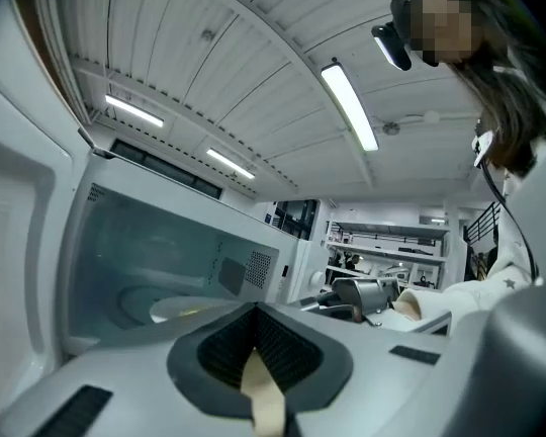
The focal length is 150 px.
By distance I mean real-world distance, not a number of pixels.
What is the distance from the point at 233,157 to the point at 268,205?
8.221 ft

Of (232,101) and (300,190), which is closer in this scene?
(232,101)

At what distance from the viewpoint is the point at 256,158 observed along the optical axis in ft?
11.255

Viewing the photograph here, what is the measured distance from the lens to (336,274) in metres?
3.130

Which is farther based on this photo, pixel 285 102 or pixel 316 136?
pixel 316 136

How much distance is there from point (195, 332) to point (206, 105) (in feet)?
10.259

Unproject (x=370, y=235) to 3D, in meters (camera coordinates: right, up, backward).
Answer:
(2.066, -0.322, -2.978)

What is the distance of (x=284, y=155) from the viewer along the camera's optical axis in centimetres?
317.7

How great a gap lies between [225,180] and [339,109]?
155.68 inches

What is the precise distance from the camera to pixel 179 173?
13.597 ft

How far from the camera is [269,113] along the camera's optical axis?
7.200 feet

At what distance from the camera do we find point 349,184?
3.469m

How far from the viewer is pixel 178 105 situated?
2.122 metres

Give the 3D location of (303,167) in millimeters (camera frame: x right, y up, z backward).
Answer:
(704, 1157, -3399)

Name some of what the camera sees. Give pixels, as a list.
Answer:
- plate [180, 304]

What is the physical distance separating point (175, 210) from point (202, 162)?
15.960 ft

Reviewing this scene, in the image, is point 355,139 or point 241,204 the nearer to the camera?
point 355,139

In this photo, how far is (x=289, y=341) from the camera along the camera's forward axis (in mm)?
67
